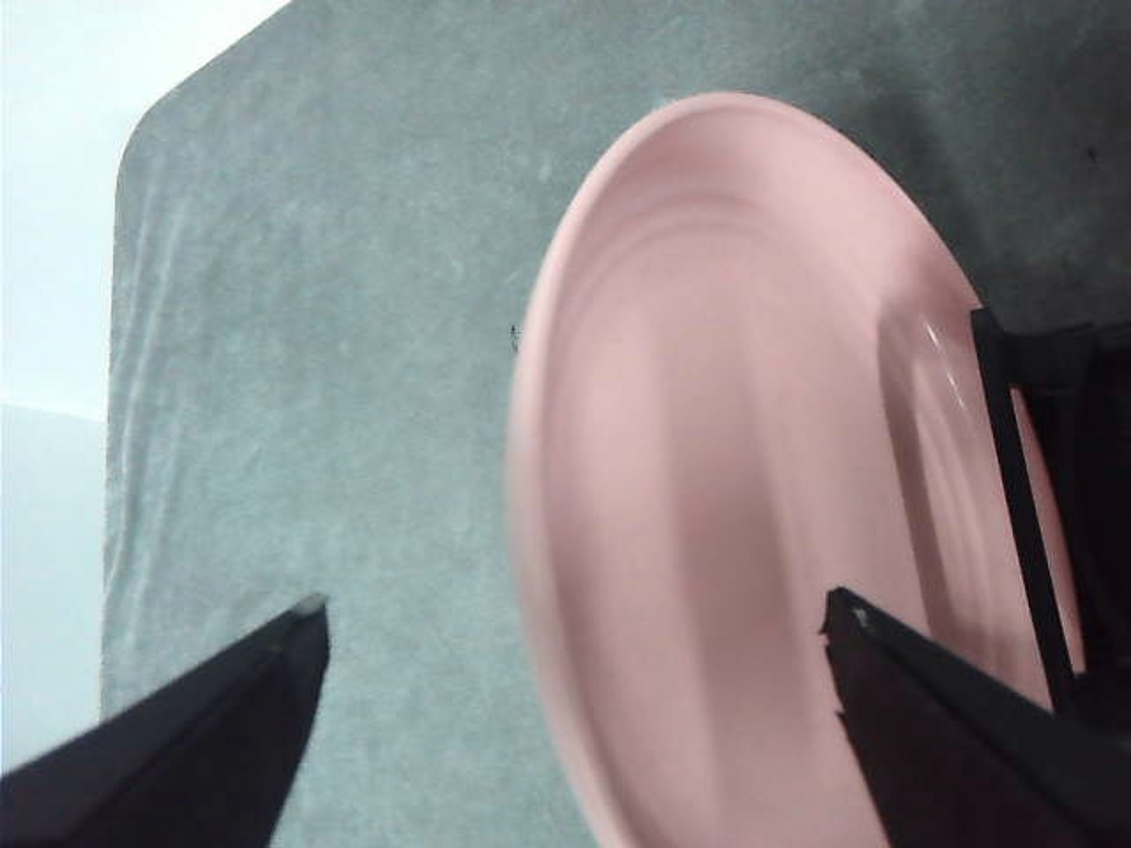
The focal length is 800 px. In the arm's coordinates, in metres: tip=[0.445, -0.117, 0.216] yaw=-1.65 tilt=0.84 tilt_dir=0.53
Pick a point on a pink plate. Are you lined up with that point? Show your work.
Pink plate: pixel (751, 428)
Where the gripper would land if it went straight down: (751, 633)
Error right in the image ≈ 0.001 m
Error up in the image ≈ 0.049 m
Image right, in the arm's axes = (cos(yaw), sin(yaw)) = (cos(-1.65), sin(-1.65)) = (-0.079, -0.997)
Image up, in the arm's axes = (-sin(yaw), cos(yaw)) = (0.997, -0.079)
Move = error right × image right + error up × image up = 0.001 × (-0.079, -0.997) + 0.049 × (0.997, -0.079) = (0.049, -0.005) m
Target = tip + move = (0.445, -0.117) + (0.049, -0.005) = (0.494, -0.122) m
Length of the move = √(0.049² + (-0.005)²) = 0.049 m
Lined up (within 0.02 m)? 0.049 ≥ 0.02, so no
